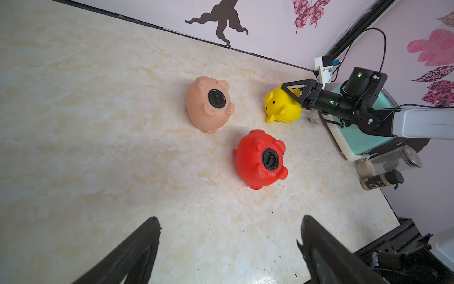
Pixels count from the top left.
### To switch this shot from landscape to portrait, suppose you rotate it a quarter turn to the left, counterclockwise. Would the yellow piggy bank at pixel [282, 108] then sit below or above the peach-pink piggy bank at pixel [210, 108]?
above

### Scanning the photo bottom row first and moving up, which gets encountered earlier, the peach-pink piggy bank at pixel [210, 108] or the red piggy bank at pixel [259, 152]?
the red piggy bank

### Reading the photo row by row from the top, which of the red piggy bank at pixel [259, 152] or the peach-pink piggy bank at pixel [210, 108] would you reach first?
the peach-pink piggy bank

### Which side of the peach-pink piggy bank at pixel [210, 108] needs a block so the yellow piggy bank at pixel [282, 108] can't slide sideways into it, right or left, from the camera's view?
right

